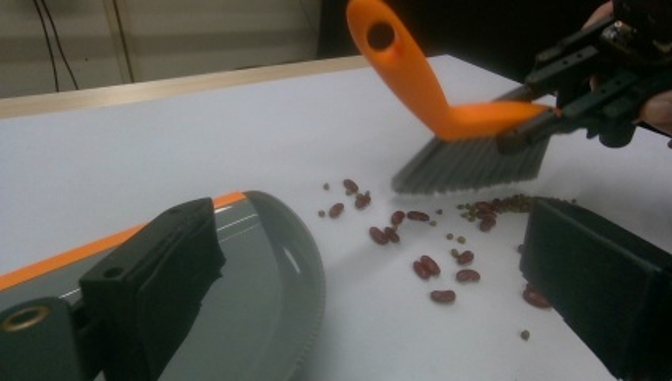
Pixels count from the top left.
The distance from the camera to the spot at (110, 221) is 22.4 cm.
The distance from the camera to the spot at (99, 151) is 28.0 cm.
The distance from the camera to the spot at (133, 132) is 30.9 cm.
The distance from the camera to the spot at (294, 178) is 28.9 cm.
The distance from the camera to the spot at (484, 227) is 26.8 cm.
